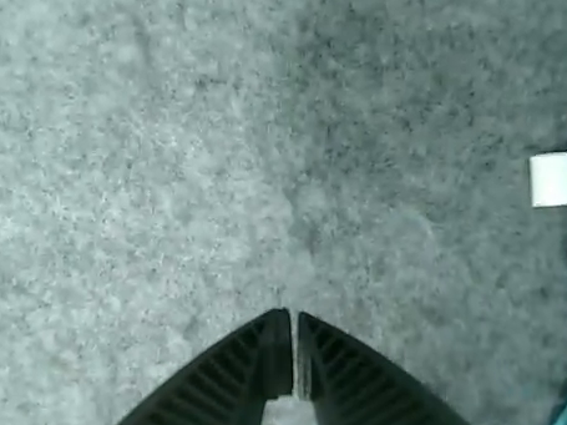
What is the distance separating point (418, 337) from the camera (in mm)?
167

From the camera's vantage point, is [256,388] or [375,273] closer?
[256,388]

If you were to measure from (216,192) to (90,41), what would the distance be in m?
0.047

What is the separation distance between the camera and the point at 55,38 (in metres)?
0.144

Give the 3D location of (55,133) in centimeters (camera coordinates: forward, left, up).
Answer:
(15.2, 5.9, 2.0)

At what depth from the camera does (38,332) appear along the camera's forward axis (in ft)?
0.563

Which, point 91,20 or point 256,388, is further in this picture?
point 91,20

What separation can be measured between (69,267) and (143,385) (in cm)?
4.3

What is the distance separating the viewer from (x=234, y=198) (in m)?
0.155

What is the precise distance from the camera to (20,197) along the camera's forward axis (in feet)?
0.519

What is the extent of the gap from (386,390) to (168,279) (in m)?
0.082

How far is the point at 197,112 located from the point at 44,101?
38mm

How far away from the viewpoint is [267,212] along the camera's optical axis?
15.6cm

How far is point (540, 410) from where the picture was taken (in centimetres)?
17.4

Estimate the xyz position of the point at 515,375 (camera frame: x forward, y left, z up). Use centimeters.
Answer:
(17.0, -7.2, -5.1)

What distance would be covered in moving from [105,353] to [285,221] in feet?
0.227

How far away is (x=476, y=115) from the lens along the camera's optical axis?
14.5 cm

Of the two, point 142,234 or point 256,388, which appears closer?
point 256,388

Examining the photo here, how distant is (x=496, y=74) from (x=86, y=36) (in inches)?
4.02

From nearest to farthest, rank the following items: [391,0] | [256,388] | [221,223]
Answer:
1. [256,388]
2. [391,0]
3. [221,223]

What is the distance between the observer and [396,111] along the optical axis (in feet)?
0.477

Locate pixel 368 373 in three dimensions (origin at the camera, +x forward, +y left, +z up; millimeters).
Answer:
(108, -17, -31)

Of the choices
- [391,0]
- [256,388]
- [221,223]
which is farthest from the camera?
[221,223]
